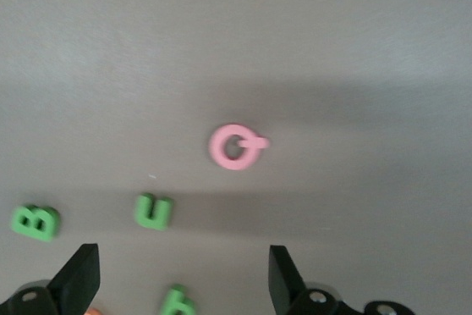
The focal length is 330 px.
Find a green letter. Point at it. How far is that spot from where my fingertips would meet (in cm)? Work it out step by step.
Where the fingertips would meet: pixel (183, 266), depth ≈ 16.4 cm
Green letter: pixel (178, 314), depth ≈ 26.4 cm
Ahead = object depth − fingertip depth = 26.4 − 16.4 = 10.0 cm
Right of the fingertips ≈ -1.1 cm
Down from the fingertips ≈ 7.7 cm
Straight-line distance = √(ahead² + right² + down²) = √(10.0² + (-1.1)² + 7.7²) = 12.7 cm
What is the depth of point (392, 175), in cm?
23.7
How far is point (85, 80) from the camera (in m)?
0.234
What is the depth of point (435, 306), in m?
0.254
